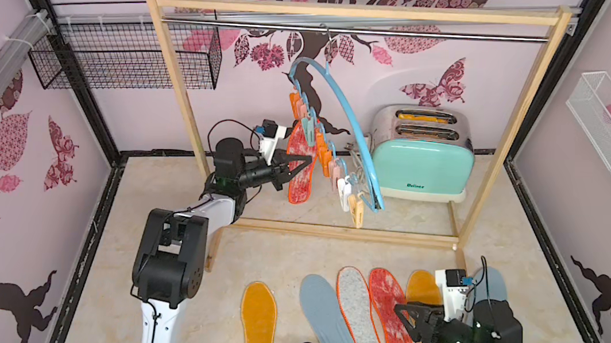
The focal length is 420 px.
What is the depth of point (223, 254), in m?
1.02
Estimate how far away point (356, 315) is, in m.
0.92
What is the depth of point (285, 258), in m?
1.01
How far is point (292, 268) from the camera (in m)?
1.01
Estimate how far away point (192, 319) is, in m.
0.92
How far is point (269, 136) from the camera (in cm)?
88.6
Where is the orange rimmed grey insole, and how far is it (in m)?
(352, 287), 0.956 m
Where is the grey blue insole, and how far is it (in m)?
(317, 293), 0.954 m
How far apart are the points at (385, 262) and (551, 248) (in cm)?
46.3
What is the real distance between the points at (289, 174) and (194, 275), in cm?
37.8
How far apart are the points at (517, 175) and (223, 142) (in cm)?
90.9
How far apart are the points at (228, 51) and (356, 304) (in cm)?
68.0
